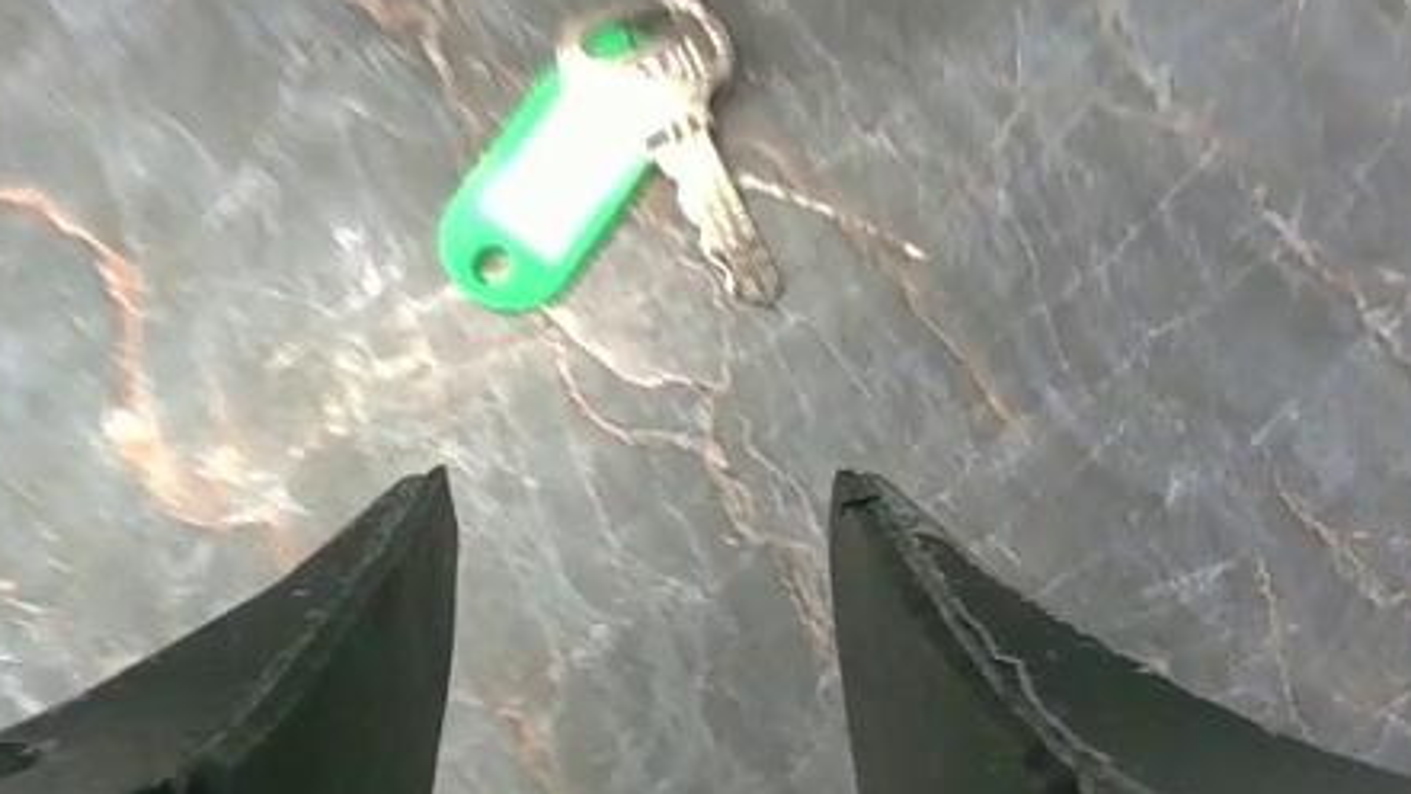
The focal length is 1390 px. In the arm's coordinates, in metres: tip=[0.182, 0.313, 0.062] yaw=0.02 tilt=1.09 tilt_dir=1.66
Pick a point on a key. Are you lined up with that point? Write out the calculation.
Key: at (667, 78)
Where the gripper would land, going straight down: (699, 533)
Gap right in the image: about -0.004 m
Gap up in the image: about 0.069 m
Image right, in the arm's axes = (cos(yaw), sin(yaw)) = (cos(0.02), sin(0.02)) = (1.000, 0.020)
Image up, in the arm's axes = (-sin(yaw), cos(yaw)) = (-0.020, 1.000)
Move = gap right * image right + gap up * image up = -0.004 * (1.000, 0.020) + 0.069 * (-0.020, 1.000) = (-0.005, 0.069) m
Goal = tip + move = (0.182, 0.313) + (-0.005, 0.069) = (0.177, 0.382) m
Length of the move = sqrt((-0.005)^2 + 0.069^2) = 0.069 m
Lined up (within 0.02 m)? 0.069 >= 0.02, so no
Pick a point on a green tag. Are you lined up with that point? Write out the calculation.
Green tag: at (545, 196)
Where the gripper would land, going straight down: (699, 533)
Gap right in the image: about -0.023 m
Gap up in the image: about 0.051 m
Image right, in the arm's axes = (cos(yaw), sin(yaw)) = (cos(0.02), sin(0.02)) = (1.000, 0.020)
Image up, in the arm's axes = (-sin(yaw), cos(yaw)) = (-0.020, 1.000)
Move = gap right * image right + gap up * image up = -0.023 * (1.000, 0.020) + 0.051 * (-0.020, 1.000) = (-0.024, 0.051) m
Goal = tip + move = (0.182, 0.313) + (-0.024, 0.051) = (0.158, 0.364) m
Length of the move = sqrt((-0.024)^2 + 0.051^2) = 0.056 m
Lined up (within 0.02 m)? 0.056 >= 0.02, so no
